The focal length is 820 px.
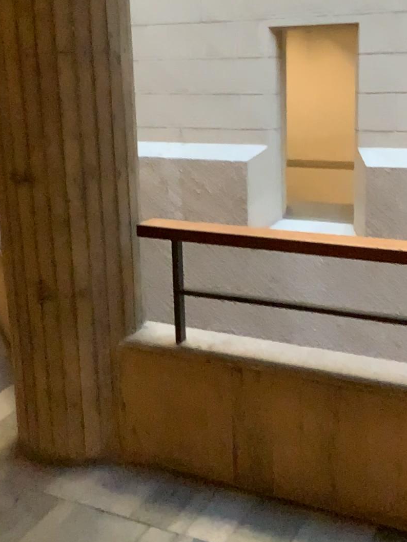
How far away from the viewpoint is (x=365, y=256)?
8.53 feet

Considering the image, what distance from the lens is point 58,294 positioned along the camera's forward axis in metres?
2.95

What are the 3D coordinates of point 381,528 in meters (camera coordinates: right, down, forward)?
(0.57, 0.83, 2.74)

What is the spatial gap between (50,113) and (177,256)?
2.26ft

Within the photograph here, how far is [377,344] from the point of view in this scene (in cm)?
272

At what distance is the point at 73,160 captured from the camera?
278 cm

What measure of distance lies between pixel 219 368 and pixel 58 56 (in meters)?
1.21

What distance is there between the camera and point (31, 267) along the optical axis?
117 inches

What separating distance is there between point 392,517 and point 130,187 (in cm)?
146

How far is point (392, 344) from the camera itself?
2.69 metres

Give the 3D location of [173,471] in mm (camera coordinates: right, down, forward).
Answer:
(-113, 739, 3076)

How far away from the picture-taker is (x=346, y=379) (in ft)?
8.83

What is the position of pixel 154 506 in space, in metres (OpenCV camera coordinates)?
(-0.17, 0.81, 2.87)

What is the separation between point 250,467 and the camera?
9.61 feet

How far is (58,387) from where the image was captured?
120 inches
